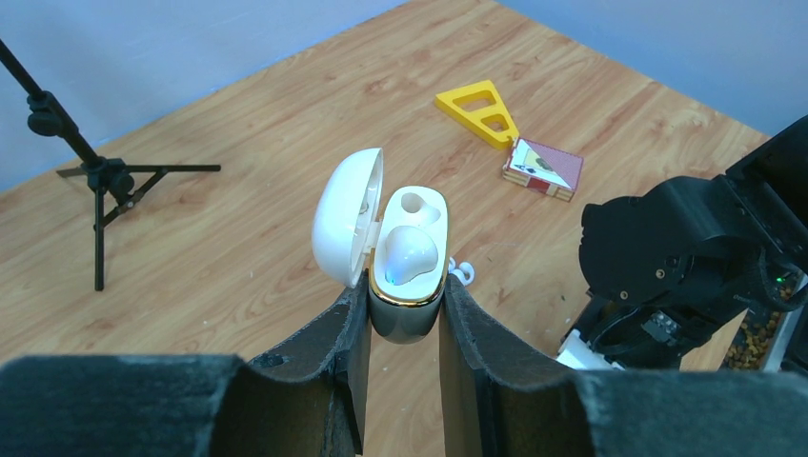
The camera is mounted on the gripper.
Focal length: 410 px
(1) Check which of the earbud at 411,247 and the yellow triangle at 478,119 is farther from the camera.
Solution: the yellow triangle
(2) What depth does the camera see the white charging case at 349,235 at?
Solution: 11 cm
